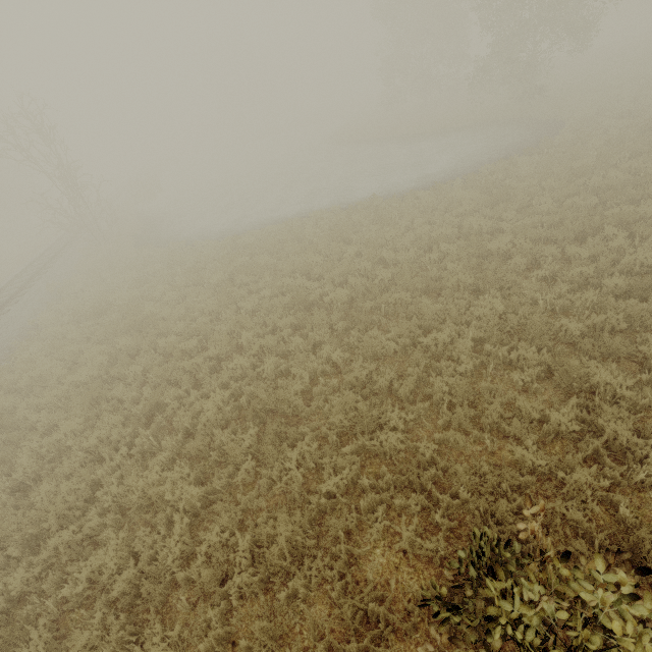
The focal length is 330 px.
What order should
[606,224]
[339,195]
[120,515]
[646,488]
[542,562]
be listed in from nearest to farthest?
[542,562] < [646,488] < [120,515] < [606,224] < [339,195]

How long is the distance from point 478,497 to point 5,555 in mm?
8312

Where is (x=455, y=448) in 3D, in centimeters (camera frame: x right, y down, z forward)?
(217, 205, 544)

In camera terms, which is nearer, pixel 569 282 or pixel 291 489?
pixel 291 489

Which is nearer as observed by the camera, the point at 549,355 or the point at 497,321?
the point at 549,355

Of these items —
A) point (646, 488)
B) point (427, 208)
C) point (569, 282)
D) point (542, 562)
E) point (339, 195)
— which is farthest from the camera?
point (339, 195)

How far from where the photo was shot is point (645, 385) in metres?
5.48

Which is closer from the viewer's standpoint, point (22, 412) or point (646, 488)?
point (646, 488)

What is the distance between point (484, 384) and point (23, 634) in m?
8.00

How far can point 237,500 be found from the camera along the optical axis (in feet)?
18.8

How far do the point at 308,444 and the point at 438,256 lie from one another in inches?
276

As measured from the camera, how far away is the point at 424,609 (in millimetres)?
4012

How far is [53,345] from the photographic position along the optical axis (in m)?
11.9

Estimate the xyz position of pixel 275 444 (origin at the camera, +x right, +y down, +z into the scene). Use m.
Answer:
(-0.95, 2.22, 6.11)

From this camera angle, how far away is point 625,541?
13.3 ft

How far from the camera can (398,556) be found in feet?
14.8

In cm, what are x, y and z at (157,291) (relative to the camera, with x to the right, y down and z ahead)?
(-668, -135, 1291)

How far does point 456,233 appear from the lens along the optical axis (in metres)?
11.0

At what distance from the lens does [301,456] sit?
18.6 ft

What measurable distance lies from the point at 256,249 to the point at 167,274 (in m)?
3.94

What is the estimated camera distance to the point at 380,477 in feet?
17.8

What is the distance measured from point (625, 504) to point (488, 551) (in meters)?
2.51

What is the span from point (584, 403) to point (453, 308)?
2.95 meters
